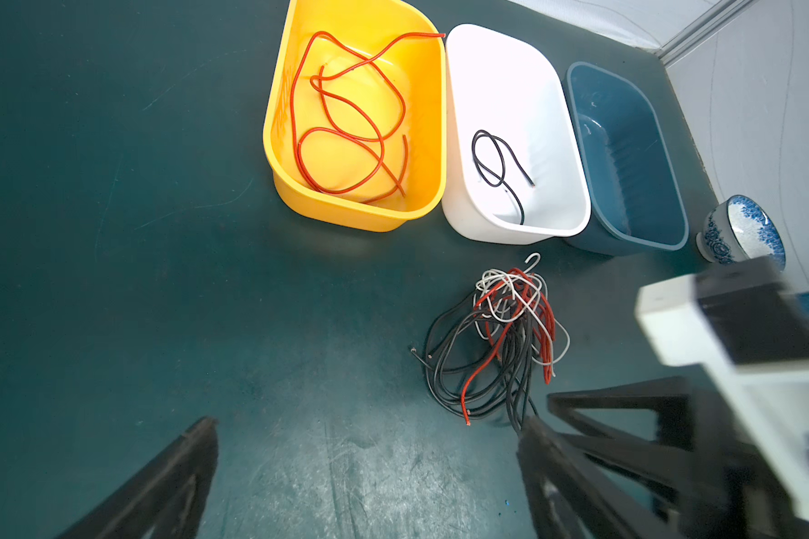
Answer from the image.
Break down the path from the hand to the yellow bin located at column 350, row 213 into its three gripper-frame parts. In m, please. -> 0.011 to the left, 0.005 up, 0.194 forward
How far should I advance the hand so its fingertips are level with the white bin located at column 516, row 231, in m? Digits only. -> 0.218
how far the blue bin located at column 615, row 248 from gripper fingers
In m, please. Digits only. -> 0.422
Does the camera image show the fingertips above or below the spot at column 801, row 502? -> above
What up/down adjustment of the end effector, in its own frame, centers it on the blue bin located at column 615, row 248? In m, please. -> 0.066 down
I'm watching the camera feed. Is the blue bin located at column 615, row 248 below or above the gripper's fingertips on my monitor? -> above
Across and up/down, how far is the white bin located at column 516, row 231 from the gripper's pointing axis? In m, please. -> 0.151 to the right, 0.021 down
